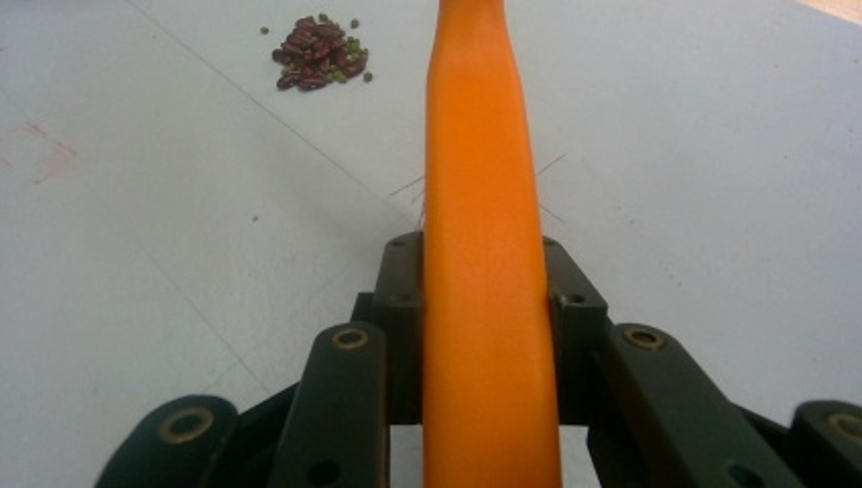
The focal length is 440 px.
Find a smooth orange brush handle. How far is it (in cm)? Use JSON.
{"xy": [488, 409], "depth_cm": 7.0}
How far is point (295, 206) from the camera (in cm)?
21.1
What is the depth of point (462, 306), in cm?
7.8
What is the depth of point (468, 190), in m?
0.089
